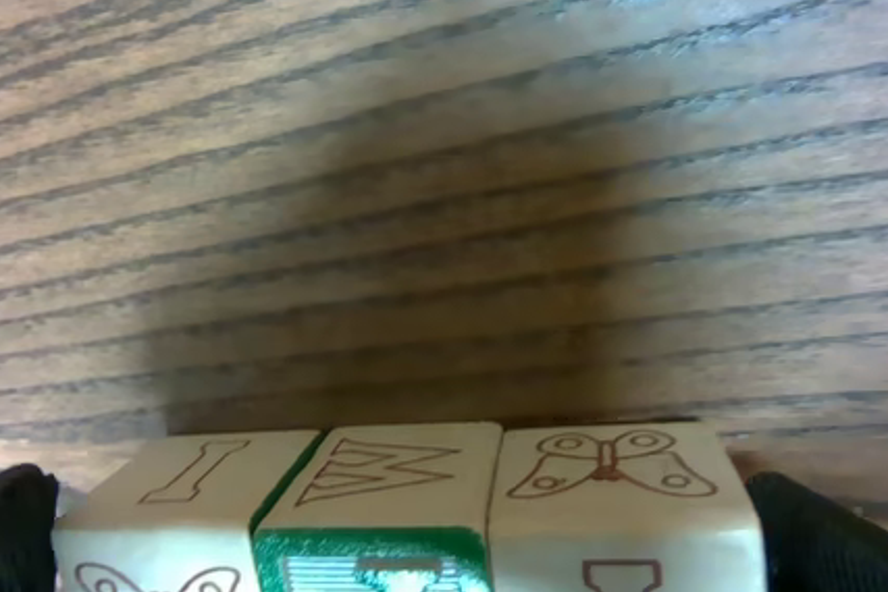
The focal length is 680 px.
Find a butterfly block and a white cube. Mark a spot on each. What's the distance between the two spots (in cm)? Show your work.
Butterfly block: pixel (624, 530), depth ≈ 7.3 cm
White cube: pixel (154, 549), depth ≈ 8.2 cm
Offset across the image ≈ 5.5 cm
Depth offset = 8.2 - 7.3 = 0.9 cm
Total distance = √(offset across the image² + depth offset²) = √(5.5² + 0.9²) = 5.6 cm
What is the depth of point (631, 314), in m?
0.10
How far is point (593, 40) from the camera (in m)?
0.10
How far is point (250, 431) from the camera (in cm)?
11.7
